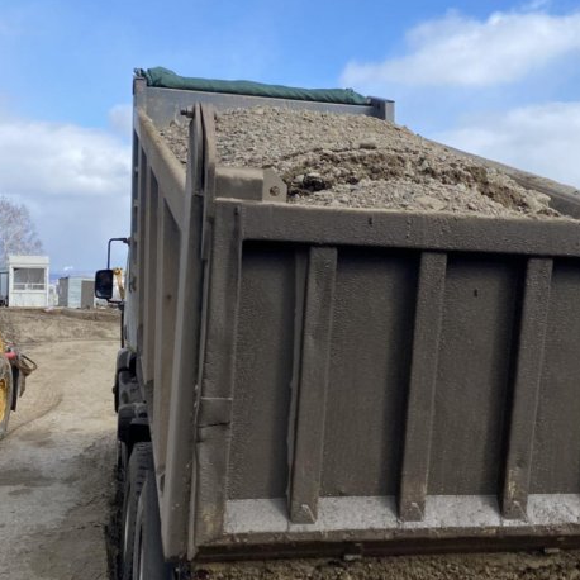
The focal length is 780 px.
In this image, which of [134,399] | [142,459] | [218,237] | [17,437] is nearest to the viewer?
[218,237]

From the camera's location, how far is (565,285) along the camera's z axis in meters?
2.69

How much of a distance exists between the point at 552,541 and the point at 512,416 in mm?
489

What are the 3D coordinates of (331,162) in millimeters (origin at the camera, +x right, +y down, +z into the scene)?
(181, -557, 3429)

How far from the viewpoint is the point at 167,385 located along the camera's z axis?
10.5 ft

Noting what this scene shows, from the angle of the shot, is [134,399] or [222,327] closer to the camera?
[222,327]

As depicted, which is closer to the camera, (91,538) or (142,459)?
(142,459)

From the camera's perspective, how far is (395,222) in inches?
99.3

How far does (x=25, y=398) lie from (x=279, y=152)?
32.5 ft

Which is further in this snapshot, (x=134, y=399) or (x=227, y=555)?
(x=134, y=399)

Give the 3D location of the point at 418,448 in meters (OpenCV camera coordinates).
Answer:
(0.44, 0.54, 2.64)

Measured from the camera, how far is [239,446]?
2532 mm

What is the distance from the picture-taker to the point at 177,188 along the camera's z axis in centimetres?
297

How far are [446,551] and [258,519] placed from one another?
0.70 metres

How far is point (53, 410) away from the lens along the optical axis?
440 inches

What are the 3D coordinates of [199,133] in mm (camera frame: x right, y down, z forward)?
(-279, -484, 2436)

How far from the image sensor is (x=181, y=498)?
8.15 feet

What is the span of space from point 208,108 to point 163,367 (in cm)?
120

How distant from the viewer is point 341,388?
2590 millimetres

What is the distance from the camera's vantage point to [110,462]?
25.5 ft

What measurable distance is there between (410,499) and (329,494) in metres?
0.28

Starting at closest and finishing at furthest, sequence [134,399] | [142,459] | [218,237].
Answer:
[218,237] → [142,459] → [134,399]

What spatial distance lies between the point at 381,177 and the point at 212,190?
3.68ft
